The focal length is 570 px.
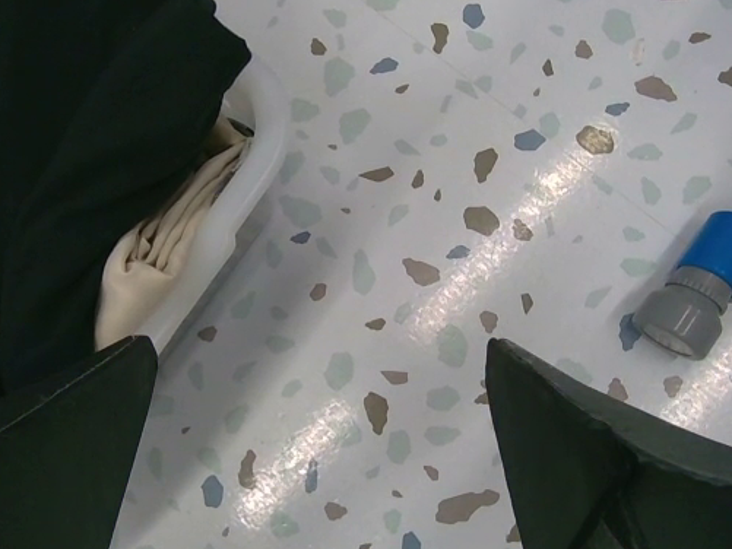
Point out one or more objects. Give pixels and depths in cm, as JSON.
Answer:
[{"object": "black cloth", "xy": [5, 121], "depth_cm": 20.1}, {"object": "white tray", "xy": [256, 151], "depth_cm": 20.9}]

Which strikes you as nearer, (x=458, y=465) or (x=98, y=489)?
(x=98, y=489)

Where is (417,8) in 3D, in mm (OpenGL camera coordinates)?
(29, 154, -324)

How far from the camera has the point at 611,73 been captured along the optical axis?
0.30m

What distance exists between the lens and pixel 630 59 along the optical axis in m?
0.30

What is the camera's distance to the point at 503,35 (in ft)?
1.02

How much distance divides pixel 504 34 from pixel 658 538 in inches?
11.62

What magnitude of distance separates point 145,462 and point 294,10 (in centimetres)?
27.3

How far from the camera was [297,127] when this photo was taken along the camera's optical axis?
12.75 inches

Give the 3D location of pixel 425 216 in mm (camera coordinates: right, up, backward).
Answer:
(31, 31, -301)

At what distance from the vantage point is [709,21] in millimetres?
293

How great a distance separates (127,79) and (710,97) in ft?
0.90

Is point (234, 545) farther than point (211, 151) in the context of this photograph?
Yes

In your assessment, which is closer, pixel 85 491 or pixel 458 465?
pixel 85 491

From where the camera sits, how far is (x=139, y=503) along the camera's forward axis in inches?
11.85

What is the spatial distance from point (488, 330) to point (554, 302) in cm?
3.5

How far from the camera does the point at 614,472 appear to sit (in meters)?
0.08

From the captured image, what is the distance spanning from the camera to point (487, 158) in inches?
11.86
